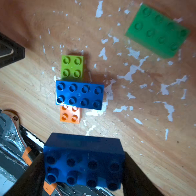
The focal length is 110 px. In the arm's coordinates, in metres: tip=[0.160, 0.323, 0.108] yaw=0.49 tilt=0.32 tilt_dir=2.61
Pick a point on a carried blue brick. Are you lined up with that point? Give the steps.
Carried blue brick: pixel (83, 153)
Spot straight below the gripper: (84, 158)
Offset right in the image ≈ 0.001 m
Offset up in the image ≈ 0.012 m
Image right, in the arm's axes = (cos(yaw), sin(yaw)) = (cos(0.49), sin(0.49)) = (0.882, 0.471)
Image up, in the arm's axes = (-sin(yaw), cos(yaw)) = (-0.471, 0.882)
Move = offset right × image right + offset up × image up = 0.001 × (0.882, 0.471) + 0.012 × (-0.471, 0.882) = (-0.005, 0.011) m
Target = tip + move = (0.160, 0.323) + (-0.005, 0.011) = (0.155, 0.334) m
Length of the move = √((-0.005)² + 0.011²) = 0.012 m
Lined up (within 0.02 m)? 0.012 < 0.02, so yes
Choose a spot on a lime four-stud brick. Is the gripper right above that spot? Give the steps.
Lime four-stud brick: pixel (72, 67)
Spot straight below the gripper: (84, 158)
Offset right in the image ≈ -0.031 m
Offset up in the image ≈ 0.076 m
Image right, in the arm's axes = (cos(yaw), sin(yaw)) = (cos(0.49), sin(0.49)) = (0.882, 0.471)
Image up, in the arm's axes = (-sin(yaw), cos(yaw)) = (-0.471, 0.882)
Move = offset right × image right + offset up × image up = -0.031 × (0.882, 0.471) + 0.076 × (-0.471, 0.882) = (-0.063, 0.052) m
Target = tip + move = (0.160, 0.323) + (-0.063, 0.052) = (0.097, 0.375) m
Length of the move = √((-0.063)² + 0.052²) = 0.082 m
Lined up (within 0.02 m)? 0.082 ≥ 0.02, so no
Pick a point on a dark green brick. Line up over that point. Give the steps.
Dark green brick: pixel (157, 31)
Spot straight below the gripper: (84, 158)
Offset right in the image ≈ 0.075 m
Offset up in the image ≈ 0.114 m
Image right, in the arm's axes = (cos(yaw), sin(yaw)) = (cos(0.49), sin(0.49)) = (0.882, 0.471)
Image up, in the arm's axes = (-sin(yaw), cos(yaw)) = (-0.471, 0.882)
Move = offset right × image right + offset up × image up = 0.075 × (0.882, 0.471) + 0.114 × (-0.471, 0.882) = (0.012, 0.136) m
Target = tip + move = (0.160, 0.323) + (0.012, 0.136) = (0.172, 0.459) m
Length of the move = √(0.012² + 0.136²) = 0.137 m
Already lined up (within 0.02 m)? 0.137 ≥ 0.02, so no
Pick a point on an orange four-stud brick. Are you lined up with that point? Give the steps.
Orange four-stud brick: pixel (71, 115)
Spot straight below the gripper: (84, 158)
Offset right in the image ≈ -0.035 m
Offset up in the image ≈ 0.007 m
Image right, in the arm's axes = (cos(yaw), sin(yaw)) = (cos(0.49), sin(0.49)) = (0.882, 0.471)
Image up, in the arm's axes = (-sin(yaw), cos(yaw)) = (-0.471, 0.882)
Move = offset right × image right + offset up × image up = -0.035 × (0.882, 0.471) + 0.007 × (-0.471, 0.882) = (-0.034, -0.010) m
Target = tip + move = (0.160, 0.323) + (-0.034, -0.010) = (0.126, 0.313) m
Length of the move = √((-0.034)² + (-0.010)²) = 0.035 m
Lined up (within 0.02 m)? 0.035 ≥ 0.02, so no
